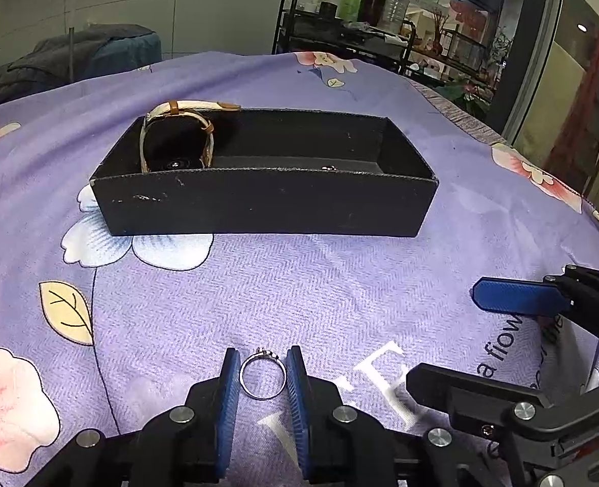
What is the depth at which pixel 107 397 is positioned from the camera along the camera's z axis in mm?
98

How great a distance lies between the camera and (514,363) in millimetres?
122

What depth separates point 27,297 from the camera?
123 mm

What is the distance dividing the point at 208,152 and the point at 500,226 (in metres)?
0.23

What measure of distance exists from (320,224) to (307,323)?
62 mm

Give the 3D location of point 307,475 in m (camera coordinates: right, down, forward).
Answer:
(0.003, 0.055, 0.060)

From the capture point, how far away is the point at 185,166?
8.22 inches

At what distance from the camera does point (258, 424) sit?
0.10 metres

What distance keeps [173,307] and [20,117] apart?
436mm

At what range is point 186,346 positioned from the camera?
0.12 meters

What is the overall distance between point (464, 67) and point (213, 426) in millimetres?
4811

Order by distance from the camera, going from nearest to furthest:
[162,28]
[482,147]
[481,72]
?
1. [482,147]
2. [162,28]
3. [481,72]

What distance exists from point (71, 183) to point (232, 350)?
0.660 feet

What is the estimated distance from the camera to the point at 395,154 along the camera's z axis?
0.22 metres

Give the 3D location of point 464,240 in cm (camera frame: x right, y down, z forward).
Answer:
(11.4, -0.4, 19.3)

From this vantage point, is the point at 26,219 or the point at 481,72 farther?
the point at 481,72

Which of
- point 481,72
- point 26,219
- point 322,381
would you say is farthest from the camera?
point 481,72

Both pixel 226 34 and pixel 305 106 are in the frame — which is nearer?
pixel 305 106

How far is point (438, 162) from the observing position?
10.81 inches

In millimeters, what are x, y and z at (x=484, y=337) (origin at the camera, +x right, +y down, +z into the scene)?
(99, 46, 138)

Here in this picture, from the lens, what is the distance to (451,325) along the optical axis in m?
0.14

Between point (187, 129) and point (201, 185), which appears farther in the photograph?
point (187, 129)

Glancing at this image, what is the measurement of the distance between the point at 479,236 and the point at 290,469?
7.49 inches
